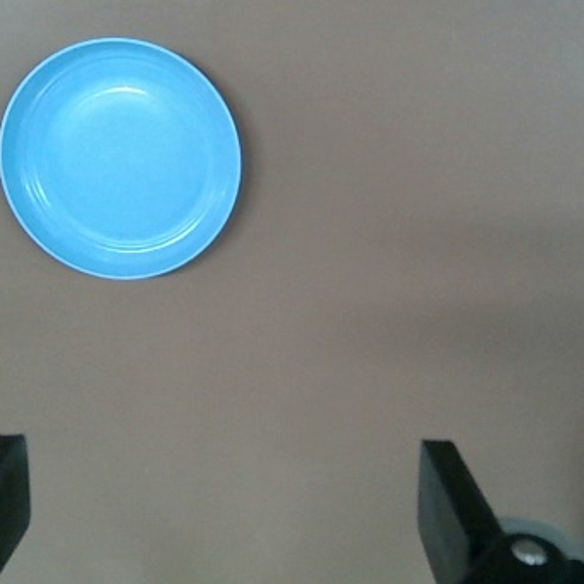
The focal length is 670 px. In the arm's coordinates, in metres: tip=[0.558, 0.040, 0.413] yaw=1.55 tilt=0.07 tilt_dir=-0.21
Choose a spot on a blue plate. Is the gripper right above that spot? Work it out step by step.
Blue plate: at (119, 141)
Going straight down, the gripper lands at: (262, 197)
Gap right in the image ≈ -0.118 m
Gap up in the image ≈ 0.050 m
Image right, in the arm's axes = (cos(yaw), sin(yaw)) = (cos(1.55), sin(1.55)) = (0.021, 1.000)
Image up, in the arm's axes = (-sin(yaw), cos(yaw)) = (-1.000, 0.021)
Move = gap right × image right + gap up × image up = -0.118 × (0.021, 1.000) + 0.050 × (-1.000, 0.021) = (-0.052, -0.117) m
Target = tip + move = (0.558, 0.040) + (-0.052, -0.117) = (0.506, -0.077) m
Length of the move = √((-0.052)² + (-0.117)²) = 0.128 m
Lined up (within 0.02 m)? 0.128 ≥ 0.02, so no
